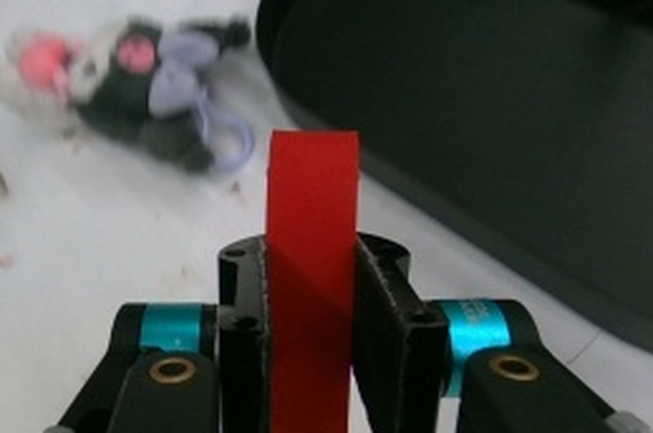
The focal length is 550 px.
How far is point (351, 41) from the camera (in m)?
0.291
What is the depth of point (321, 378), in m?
0.092
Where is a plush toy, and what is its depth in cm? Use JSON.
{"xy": [117, 81], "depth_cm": 26.2}
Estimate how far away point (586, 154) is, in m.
0.232
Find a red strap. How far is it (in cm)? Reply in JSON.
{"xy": [313, 172], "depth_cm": 8.7}
